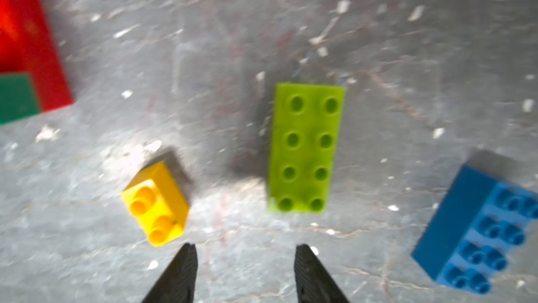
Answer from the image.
Sorting the lime-green brick seen at (308, 106) and the yellow brick seen at (152, 198) by pixel x in descending order, which comes first, the lime-green brick seen at (308, 106) or the yellow brick seen at (152, 198)? Return JSON.
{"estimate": "the lime-green brick"}

If the image were rotated 180 degrees in its own plane, which side of the lime-green brick seen at (308, 106) would the yellow brick seen at (152, 198) be on, right or left? Return JSON.
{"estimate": "right"}

Compared with the yellow brick seen at (152, 198), does the lime-green brick seen at (308, 106) have more room between it and the photo's top edge? Return JSON.
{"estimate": "no"}

Plotting raw top-origin pixel (x, y) centers on a standard y-up chart, which point sits nearer the chart's top, the yellow brick seen at (152, 198) or the lime-green brick seen at (308, 106)? Return JSON.
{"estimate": "the yellow brick"}

